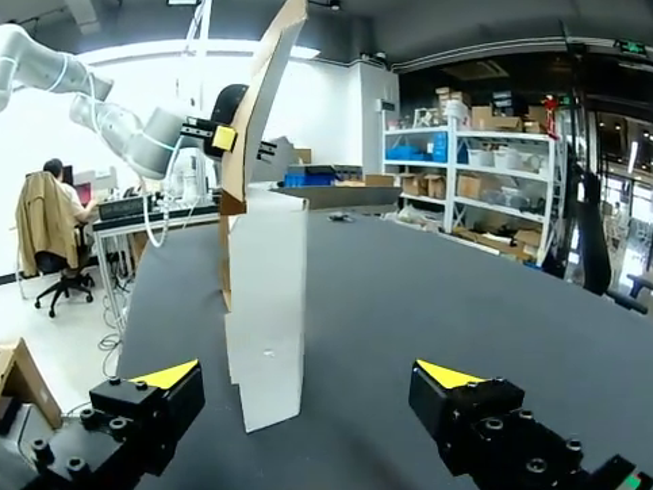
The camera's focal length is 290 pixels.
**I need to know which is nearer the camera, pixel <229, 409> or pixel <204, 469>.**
pixel <204, 469>

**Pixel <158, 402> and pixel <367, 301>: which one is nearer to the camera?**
pixel <158, 402>

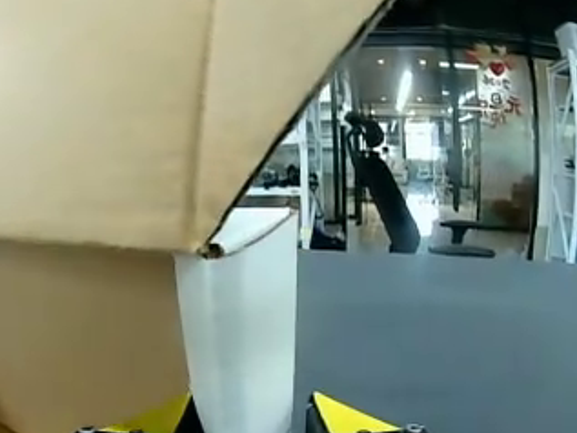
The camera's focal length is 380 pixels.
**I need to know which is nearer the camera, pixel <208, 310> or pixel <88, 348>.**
pixel <208, 310>

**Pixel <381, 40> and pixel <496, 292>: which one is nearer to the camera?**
pixel <496, 292>

